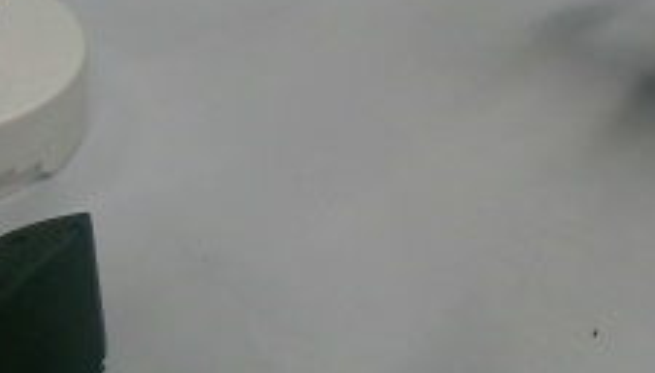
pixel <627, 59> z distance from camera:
14.8 inches.
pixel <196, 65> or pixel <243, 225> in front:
Pixel <243, 225>.
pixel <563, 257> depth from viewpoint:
9.1 inches.
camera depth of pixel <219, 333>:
6.9 inches.
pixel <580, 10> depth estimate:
16.2 inches.
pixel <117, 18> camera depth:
10.8 inches.
